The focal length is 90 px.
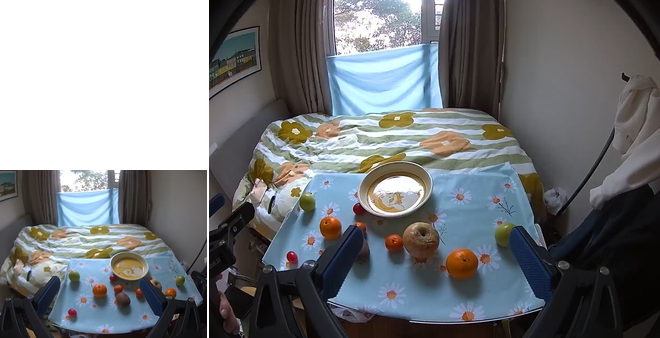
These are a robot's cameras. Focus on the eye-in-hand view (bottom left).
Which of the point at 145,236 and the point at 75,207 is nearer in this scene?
the point at 145,236

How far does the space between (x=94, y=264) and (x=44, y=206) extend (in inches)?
55.67

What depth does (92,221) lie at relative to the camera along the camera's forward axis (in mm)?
1648

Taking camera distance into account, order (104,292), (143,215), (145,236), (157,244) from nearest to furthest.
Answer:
1. (104,292)
2. (157,244)
3. (145,236)
4. (143,215)

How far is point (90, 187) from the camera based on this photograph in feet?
4.345

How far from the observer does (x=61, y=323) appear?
24.6 centimetres

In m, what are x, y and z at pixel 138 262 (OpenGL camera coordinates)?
(0.198, -0.049, -0.501)

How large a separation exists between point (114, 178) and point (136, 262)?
1.543 meters

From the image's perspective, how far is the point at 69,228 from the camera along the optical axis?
1.263m

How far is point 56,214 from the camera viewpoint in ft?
4.621

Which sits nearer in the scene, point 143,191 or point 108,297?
point 108,297

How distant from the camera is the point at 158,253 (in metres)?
0.818

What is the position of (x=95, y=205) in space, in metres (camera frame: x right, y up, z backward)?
(-0.143, 0.859, -1.492)

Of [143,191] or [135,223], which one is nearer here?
[143,191]

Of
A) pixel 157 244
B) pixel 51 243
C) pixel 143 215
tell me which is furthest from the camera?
pixel 143 215

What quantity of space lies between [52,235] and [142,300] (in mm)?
1296

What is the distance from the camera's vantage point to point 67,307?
0.311 m

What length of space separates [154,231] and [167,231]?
1.106ft

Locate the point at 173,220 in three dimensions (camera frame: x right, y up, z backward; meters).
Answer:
(0.894, 0.413, -0.889)

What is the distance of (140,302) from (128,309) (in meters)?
0.063

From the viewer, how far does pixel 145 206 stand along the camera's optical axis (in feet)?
4.512

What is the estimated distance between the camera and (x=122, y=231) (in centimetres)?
123.0

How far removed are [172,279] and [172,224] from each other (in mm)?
912
